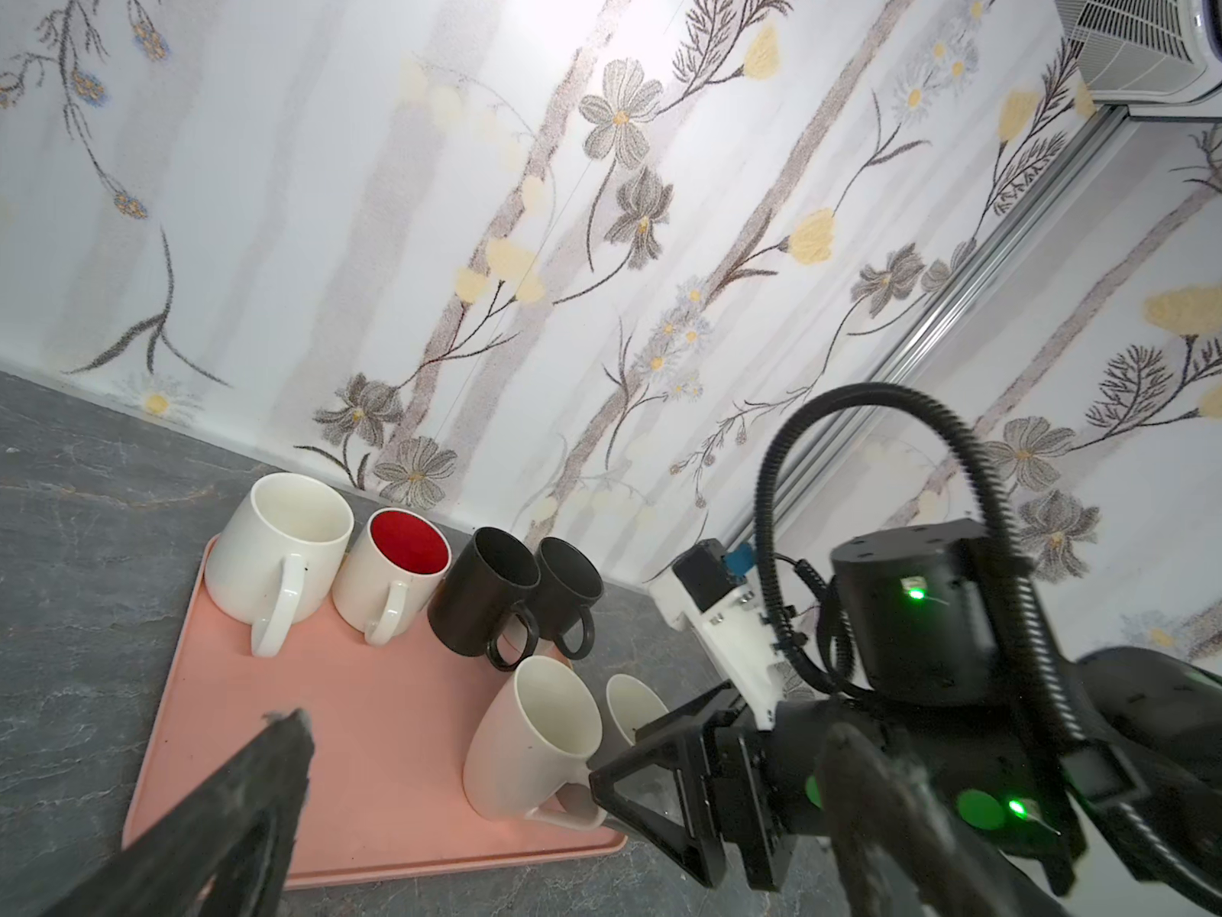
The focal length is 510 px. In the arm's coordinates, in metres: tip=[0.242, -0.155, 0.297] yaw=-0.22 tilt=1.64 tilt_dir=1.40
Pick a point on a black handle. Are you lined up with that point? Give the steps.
Black handle: at (516, 609)
Going straight down, the gripper lands: below the picture
Error right in the picture ≈ 0.106 m
Error up in the picture ≈ 0.343 m
Picture right, in the arm's axes = (cos(yaw), sin(yaw)) = (cos(-0.22), sin(-0.22)) = (0.976, -0.218)
Picture up, in the arm's axes = (-sin(yaw), cos(yaw)) = (0.218, 0.976)
Move = error right × picture right + error up × picture up = 0.106 × (0.976, -0.218) + 0.343 × (0.218, 0.976) = (0.178, 0.312) m
New position = tip + move = (0.242, -0.155) + (0.178, 0.312) = (0.420, 0.157) m
Length of the move = √(0.178² + 0.312²) = 0.359 m
Lined up (within 0.02 m)? 0.359 ≥ 0.02, so no
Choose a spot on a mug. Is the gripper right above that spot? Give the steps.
Mug: at (277, 555)
Going straight down, the gripper lands: below the picture
Error right in the picture ≈ -0.096 m
Error up in the picture ≈ 0.259 m
Picture right, in the arm's axes = (cos(yaw), sin(yaw)) = (cos(-0.22), sin(-0.22)) = (0.976, -0.218)
Picture up, in the arm's axes = (-sin(yaw), cos(yaw)) = (0.218, 0.976)
Move = error right × picture right + error up × picture up = -0.096 × (0.976, -0.218) + 0.259 × (0.218, 0.976) = (-0.037, 0.274) m
New position = tip + move = (0.242, -0.155) + (-0.037, 0.274) = (0.205, 0.119) m
Length of the move = √((-0.037)² + 0.274²) = 0.276 m
Lined up (within 0.02 m)? 0.276 ≥ 0.02, so no
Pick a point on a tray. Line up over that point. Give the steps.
Tray: at (394, 704)
Going straight down, the gripper lands: below the picture
Error right in the picture ≈ 0.040 m
Error up in the picture ≈ 0.258 m
Picture right, in the arm's axes = (cos(yaw), sin(yaw)) = (cos(-0.22), sin(-0.22)) = (0.976, -0.218)
Picture up, in the arm's axes = (-sin(yaw), cos(yaw)) = (0.218, 0.976)
Move = error right × picture right + error up × picture up = 0.040 × (0.976, -0.218) + 0.258 × (0.218, 0.976) = (0.095, 0.243) m
New position = tip + move = (0.242, -0.155) + (0.095, 0.243) = (0.337, 0.088) m
Length of the move = √(0.095² + 0.243²) = 0.261 m
Lined up already (within 0.02 m)? 0.261 ≥ 0.02, so no
